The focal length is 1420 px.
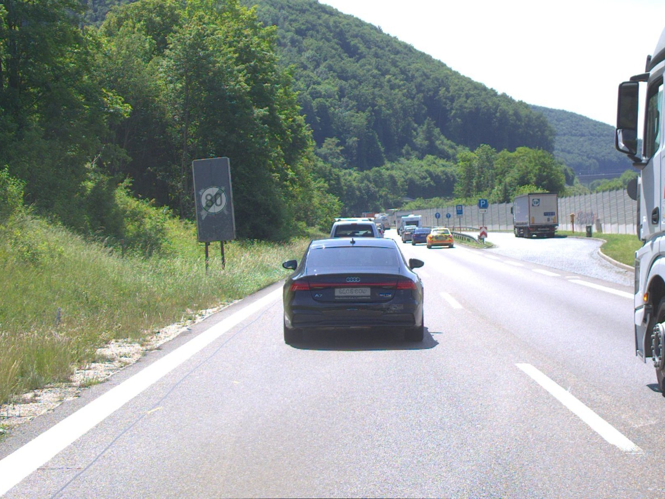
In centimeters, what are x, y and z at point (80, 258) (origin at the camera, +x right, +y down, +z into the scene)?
(-592, 21, 3336)

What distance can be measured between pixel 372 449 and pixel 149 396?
3.65 m

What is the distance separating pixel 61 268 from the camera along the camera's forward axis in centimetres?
3108

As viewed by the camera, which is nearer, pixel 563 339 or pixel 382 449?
pixel 382 449

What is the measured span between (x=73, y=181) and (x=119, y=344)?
2283cm

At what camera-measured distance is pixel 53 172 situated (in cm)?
4127

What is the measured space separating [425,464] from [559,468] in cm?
86

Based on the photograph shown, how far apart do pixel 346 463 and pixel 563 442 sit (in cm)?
177

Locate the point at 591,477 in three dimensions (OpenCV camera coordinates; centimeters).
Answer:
(162, 141, 889)

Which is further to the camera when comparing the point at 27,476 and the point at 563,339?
the point at 563,339

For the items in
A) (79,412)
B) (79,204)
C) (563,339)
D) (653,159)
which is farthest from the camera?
(79,204)

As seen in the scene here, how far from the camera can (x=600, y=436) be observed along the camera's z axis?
35.1 ft

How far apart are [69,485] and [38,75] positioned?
37368 millimetres

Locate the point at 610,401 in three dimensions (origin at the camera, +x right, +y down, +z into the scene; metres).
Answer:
(2.49, 1.35, 12.80)

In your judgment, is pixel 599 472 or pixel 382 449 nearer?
pixel 599 472

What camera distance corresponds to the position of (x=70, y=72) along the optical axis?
46.8 m

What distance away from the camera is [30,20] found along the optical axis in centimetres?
4442

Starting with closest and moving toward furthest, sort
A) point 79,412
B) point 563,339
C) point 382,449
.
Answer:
point 382,449
point 79,412
point 563,339

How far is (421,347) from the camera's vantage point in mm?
18573

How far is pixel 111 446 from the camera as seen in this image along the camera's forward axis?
1025cm

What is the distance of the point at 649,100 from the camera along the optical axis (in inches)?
510

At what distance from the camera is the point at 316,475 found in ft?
29.1

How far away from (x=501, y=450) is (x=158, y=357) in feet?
26.3
